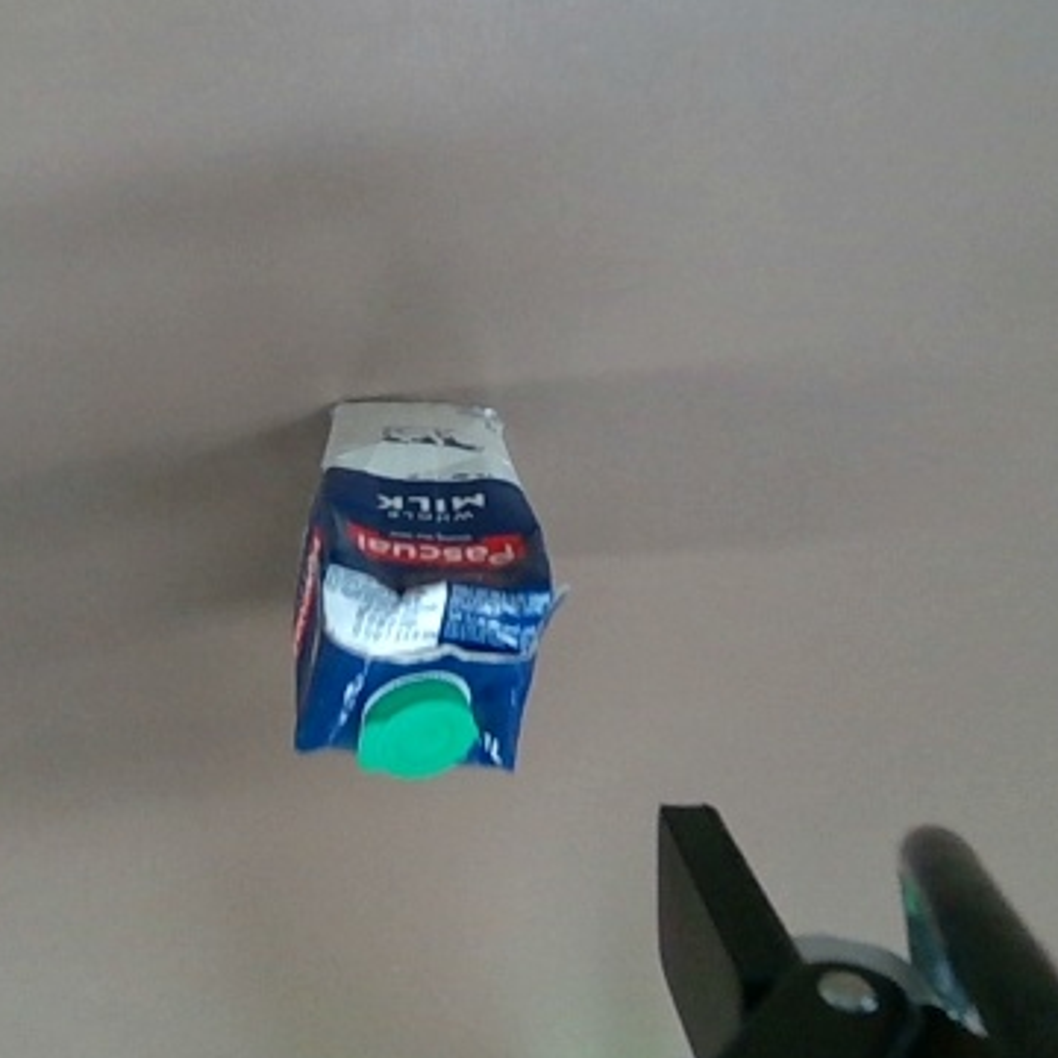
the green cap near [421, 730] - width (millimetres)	32
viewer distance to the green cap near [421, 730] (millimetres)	320
